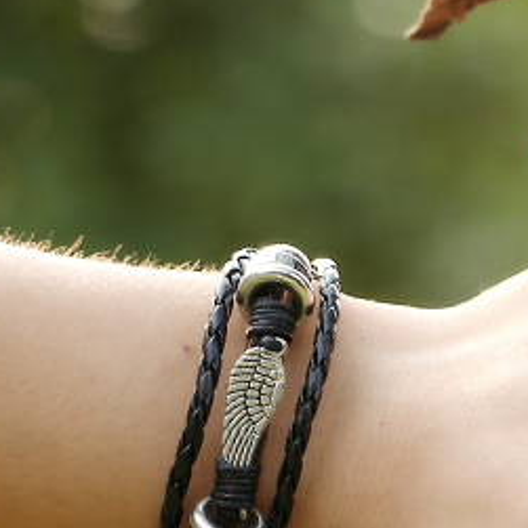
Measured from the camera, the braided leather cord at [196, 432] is 13 inches away.
